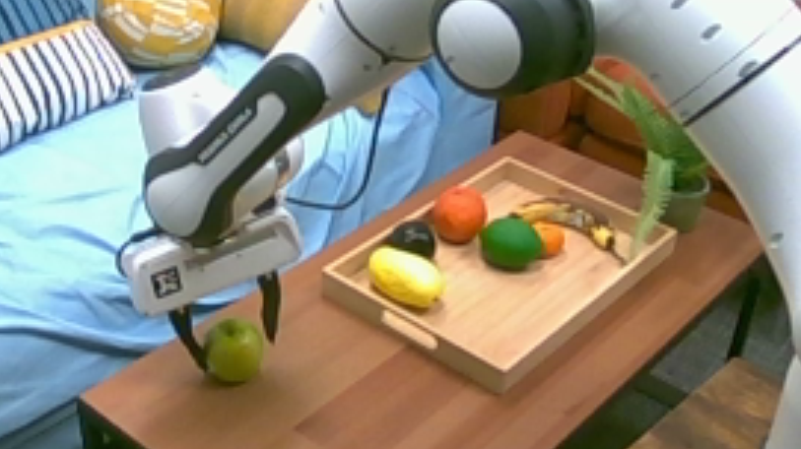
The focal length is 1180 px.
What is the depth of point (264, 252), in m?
1.321
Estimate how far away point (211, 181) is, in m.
1.081
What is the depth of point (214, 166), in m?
1.072
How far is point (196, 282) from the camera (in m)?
1.299
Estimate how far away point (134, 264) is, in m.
1.264
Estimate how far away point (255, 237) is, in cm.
131.2
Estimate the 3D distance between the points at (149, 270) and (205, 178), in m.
0.220
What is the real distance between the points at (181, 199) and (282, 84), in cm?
16.7
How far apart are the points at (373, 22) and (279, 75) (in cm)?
9.5
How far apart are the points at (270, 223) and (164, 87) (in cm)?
20.6
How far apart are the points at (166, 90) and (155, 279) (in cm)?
21.4
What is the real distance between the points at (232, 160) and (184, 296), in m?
0.281
